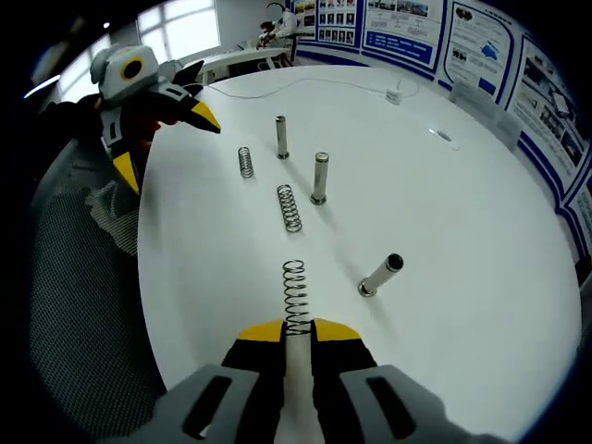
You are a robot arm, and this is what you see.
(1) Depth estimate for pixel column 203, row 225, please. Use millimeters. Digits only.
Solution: 191
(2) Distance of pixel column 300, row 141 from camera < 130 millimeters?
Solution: no
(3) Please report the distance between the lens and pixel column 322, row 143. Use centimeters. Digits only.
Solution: 26.8
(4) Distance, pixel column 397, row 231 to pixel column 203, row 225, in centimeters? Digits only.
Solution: 20.6
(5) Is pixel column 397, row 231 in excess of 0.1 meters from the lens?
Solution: yes
